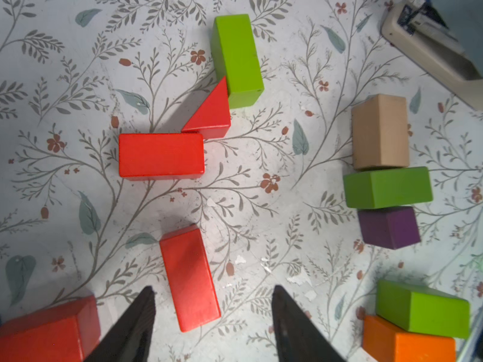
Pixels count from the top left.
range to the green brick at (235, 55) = 16 centimeters
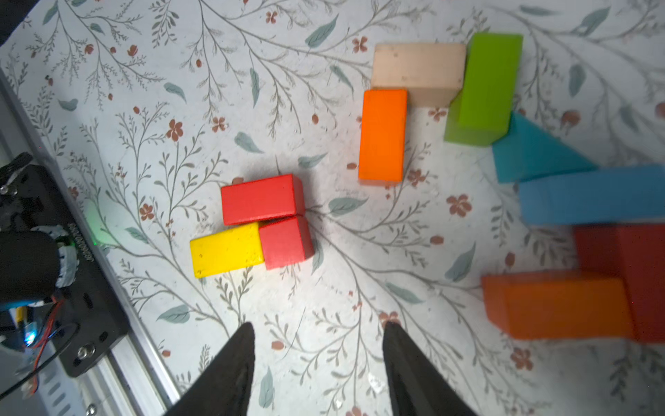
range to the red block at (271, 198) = 17 centimeters
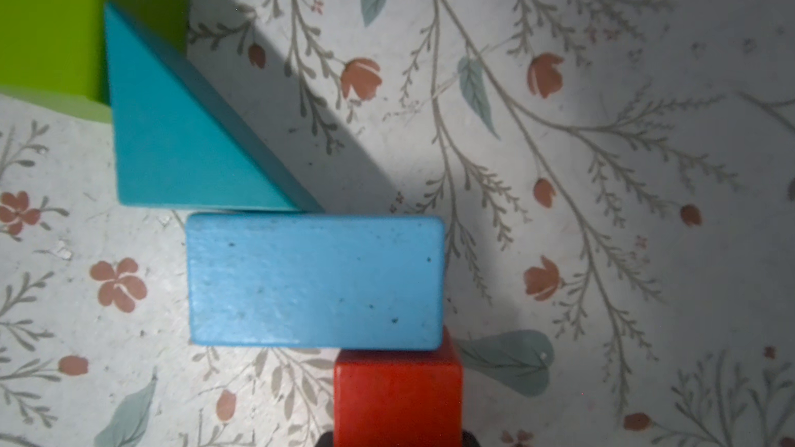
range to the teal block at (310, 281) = 8 centimeters
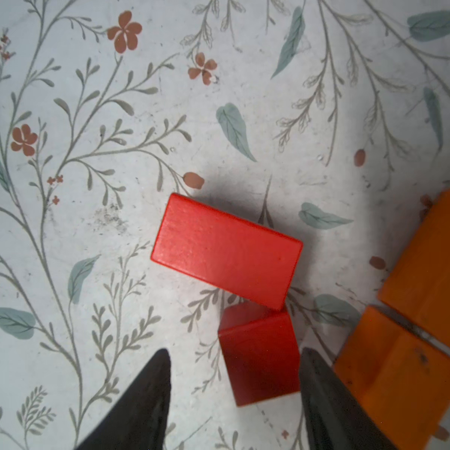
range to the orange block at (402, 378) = 10 centimeters
